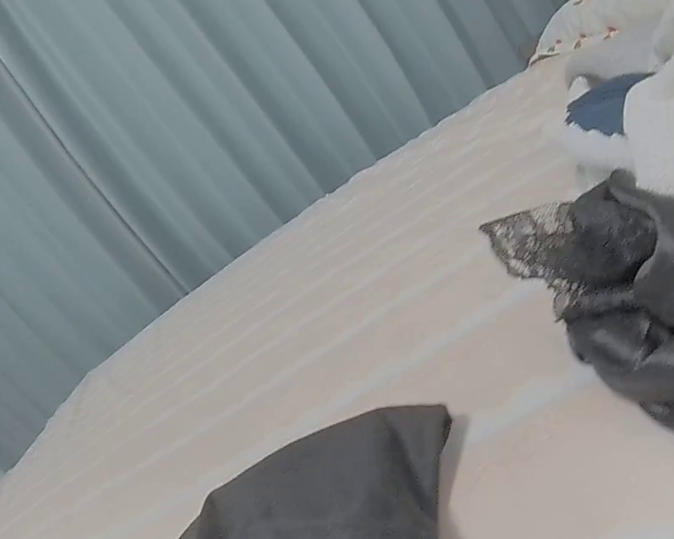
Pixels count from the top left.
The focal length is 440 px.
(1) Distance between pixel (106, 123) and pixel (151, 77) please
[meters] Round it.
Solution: 0.2 metres
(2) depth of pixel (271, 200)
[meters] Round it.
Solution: 1.4 metres
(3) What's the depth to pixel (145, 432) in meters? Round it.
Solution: 0.4 metres
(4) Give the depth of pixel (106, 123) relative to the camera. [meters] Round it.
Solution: 1.4 metres
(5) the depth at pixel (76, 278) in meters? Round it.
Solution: 1.5 metres
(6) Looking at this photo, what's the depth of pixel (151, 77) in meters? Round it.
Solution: 1.3 metres
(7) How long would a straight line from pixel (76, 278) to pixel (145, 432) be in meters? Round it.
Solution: 1.4 metres
